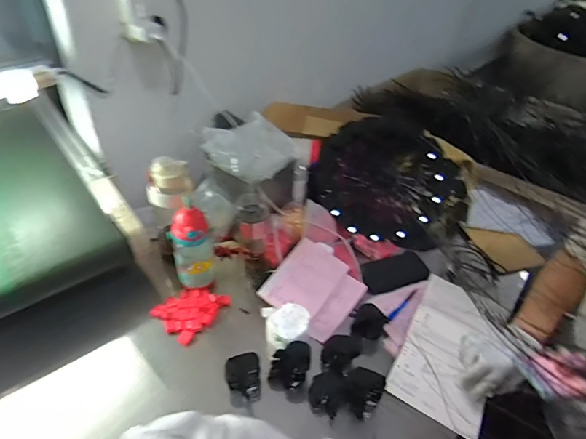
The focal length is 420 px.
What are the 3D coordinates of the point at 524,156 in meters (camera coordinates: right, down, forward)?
(0.848, -0.231, 1.514)

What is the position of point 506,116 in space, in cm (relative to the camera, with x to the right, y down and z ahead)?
(78.4, -37.8, 152.1)

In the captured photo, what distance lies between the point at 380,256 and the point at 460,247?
0.215 metres

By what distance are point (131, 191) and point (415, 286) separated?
2.325ft

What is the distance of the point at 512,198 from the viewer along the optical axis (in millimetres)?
1269

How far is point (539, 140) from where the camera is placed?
143.1 centimetres

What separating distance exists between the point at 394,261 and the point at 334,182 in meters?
0.271

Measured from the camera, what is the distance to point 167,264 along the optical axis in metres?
0.993

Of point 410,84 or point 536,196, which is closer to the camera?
point 536,196

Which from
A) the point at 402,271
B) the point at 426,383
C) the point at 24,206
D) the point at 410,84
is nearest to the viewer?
the point at 426,383

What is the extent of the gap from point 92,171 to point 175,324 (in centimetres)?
39.2

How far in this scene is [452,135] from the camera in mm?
1673

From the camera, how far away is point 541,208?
4.026 ft

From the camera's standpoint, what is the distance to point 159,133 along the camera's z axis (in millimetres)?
1047

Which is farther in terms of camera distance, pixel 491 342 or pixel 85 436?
pixel 85 436

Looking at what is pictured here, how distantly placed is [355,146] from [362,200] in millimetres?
146

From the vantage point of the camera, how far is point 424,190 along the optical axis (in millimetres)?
1077

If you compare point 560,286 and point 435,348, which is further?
point 560,286

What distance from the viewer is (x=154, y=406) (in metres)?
0.980

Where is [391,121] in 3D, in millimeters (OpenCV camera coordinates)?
(267, -265, 1126)

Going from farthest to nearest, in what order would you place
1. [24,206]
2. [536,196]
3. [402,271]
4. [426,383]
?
[536,196], [402,271], [24,206], [426,383]

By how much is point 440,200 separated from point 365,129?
0.896 ft

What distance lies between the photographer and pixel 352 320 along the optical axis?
85.9 centimetres
